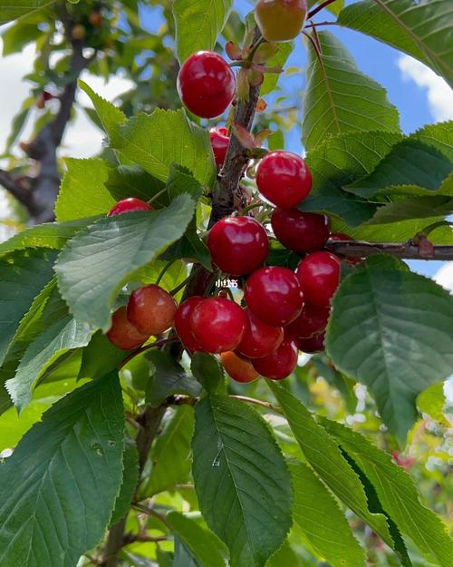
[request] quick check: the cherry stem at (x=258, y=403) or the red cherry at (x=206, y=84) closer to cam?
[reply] the red cherry
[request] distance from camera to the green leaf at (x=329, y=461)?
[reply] 31.7cm
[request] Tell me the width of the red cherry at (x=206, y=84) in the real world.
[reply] 2.2cm
